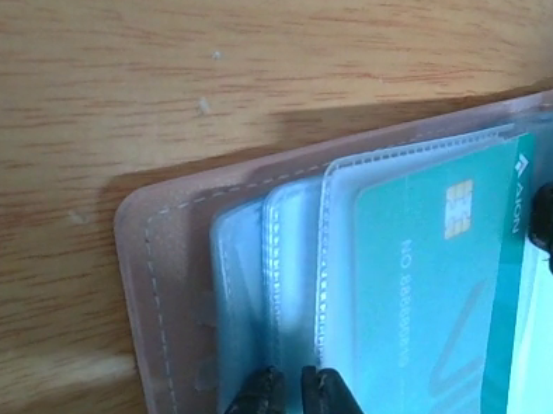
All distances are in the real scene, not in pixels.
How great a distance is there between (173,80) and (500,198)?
0.074 metres

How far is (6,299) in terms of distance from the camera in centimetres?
7.2

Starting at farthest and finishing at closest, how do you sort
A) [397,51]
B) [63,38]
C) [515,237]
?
[515,237]
[397,51]
[63,38]

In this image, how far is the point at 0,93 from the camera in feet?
0.213

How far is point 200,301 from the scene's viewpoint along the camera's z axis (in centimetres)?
8.6

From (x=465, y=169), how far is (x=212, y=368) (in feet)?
0.197

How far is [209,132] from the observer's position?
0.269ft

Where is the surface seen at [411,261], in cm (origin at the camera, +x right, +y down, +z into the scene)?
(2.6, 1.0, 10.3)

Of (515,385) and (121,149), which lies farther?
(515,385)

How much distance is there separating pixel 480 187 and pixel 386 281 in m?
0.029

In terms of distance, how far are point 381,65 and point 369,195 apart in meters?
0.024

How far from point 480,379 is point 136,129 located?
10.0 cm

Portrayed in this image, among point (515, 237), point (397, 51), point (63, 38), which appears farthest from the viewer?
point (515, 237)

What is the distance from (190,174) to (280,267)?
20mm

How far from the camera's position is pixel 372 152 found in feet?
0.306

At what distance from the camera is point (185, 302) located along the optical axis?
85 mm

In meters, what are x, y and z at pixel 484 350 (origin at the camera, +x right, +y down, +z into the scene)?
(0.049, 0.033, 0.127)

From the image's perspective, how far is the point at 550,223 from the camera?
0.118 meters

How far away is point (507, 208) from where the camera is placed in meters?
0.118

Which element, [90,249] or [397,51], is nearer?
[90,249]

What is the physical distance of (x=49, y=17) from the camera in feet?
0.215

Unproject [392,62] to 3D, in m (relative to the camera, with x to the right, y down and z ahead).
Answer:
(0.021, -0.026, 0.099)

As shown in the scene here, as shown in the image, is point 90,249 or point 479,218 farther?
point 479,218
